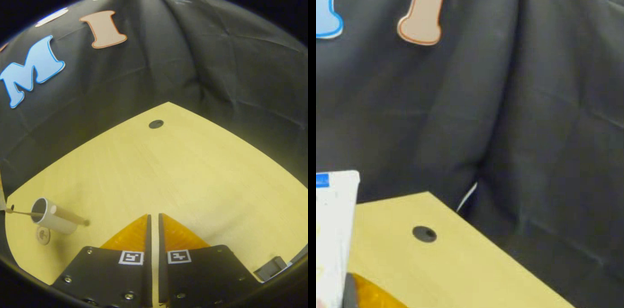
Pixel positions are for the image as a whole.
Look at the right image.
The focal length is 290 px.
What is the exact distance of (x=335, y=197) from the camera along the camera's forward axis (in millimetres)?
107

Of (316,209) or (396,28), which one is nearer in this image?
(316,209)

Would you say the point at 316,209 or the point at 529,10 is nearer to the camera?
the point at 316,209

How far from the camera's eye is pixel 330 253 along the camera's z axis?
10.6cm

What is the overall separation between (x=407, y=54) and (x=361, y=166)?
31.9 centimetres

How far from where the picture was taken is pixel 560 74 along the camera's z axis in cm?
83.4

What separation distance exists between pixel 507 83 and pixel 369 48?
51.1 cm

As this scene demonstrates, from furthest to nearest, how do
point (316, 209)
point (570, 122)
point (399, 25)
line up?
point (570, 122)
point (399, 25)
point (316, 209)

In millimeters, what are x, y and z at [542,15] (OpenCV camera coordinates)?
(298, -480, 847)

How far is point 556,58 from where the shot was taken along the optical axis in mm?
840

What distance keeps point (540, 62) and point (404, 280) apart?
765mm

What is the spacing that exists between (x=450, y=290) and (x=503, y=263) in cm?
18.9

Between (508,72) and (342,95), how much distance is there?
0.591 metres

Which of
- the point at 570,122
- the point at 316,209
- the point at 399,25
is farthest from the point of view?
the point at 570,122

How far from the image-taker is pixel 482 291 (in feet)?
1.785

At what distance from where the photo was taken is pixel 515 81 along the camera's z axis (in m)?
0.908

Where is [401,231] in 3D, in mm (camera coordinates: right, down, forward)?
(-143, 197, 614)

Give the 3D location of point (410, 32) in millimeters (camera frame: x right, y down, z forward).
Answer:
(-109, -304, 584)

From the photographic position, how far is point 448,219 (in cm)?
73.7

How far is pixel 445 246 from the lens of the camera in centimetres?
63.4

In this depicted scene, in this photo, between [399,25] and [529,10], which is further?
[529,10]

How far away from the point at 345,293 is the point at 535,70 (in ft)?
2.892

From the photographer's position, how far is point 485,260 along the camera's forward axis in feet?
2.113
